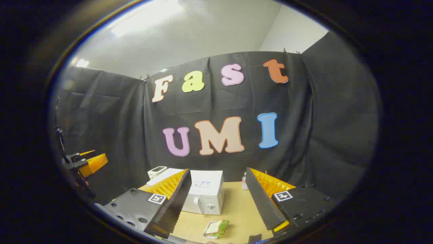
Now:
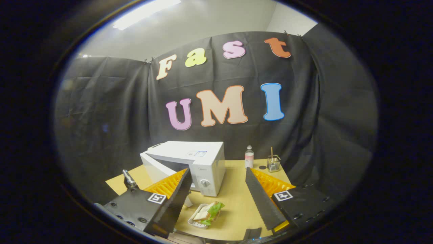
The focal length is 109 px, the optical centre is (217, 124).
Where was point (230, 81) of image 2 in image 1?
[228, 111]
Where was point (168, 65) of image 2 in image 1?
[164, 87]
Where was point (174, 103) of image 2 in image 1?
[172, 130]
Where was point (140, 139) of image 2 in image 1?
[138, 165]
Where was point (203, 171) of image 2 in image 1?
[209, 199]
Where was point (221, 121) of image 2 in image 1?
[219, 150]
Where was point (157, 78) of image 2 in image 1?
[152, 100]
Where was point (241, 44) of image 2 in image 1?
[239, 69]
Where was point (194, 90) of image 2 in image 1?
[192, 119]
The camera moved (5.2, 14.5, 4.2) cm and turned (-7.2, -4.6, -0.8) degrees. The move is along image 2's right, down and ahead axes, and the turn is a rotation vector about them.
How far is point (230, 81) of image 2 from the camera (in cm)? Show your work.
Same point in image 1: (228, 111)
Lens distortion: too large to triangulate
Depth by eye: about 73.8 cm
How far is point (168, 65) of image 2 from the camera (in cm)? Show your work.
Same point in image 1: (164, 87)
Lens distortion: too large to triangulate
Depth by eye: about 89.0 cm
